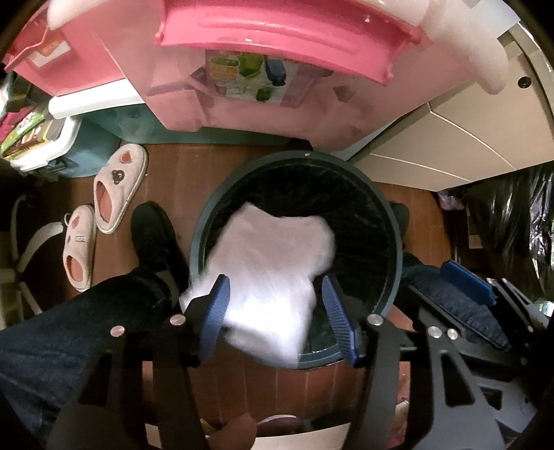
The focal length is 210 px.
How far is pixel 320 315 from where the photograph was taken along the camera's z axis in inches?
12.75

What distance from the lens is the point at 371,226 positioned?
0.953 feet

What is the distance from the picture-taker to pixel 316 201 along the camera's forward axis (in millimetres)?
352

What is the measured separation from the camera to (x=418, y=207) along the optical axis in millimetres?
614

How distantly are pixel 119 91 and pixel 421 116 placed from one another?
42.0 centimetres

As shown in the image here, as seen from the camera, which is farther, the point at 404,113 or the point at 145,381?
the point at 145,381

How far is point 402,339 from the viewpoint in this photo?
6.6 centimetres

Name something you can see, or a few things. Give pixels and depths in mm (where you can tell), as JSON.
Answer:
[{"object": "pink storage box", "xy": [277, 80], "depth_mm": 122}, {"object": "round dark bin", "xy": [395, 242], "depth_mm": 257}, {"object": "blurred crumpled white tissue", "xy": [274, 273]}]

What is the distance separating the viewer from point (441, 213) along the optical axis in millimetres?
634

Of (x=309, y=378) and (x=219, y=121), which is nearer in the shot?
(x=219, y=121)

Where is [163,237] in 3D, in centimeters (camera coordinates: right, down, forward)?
(-25.6, 2.9, 44.0)

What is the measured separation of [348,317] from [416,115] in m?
0.286

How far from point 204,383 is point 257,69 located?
27.66 inches

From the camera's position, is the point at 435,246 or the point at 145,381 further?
the point at 435,246

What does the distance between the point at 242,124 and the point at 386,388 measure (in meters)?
0.228

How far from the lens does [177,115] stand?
174 millimetres

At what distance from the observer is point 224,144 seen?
1.784ft

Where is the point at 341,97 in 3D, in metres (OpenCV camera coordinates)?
(0.049, -0.094, 0.132)
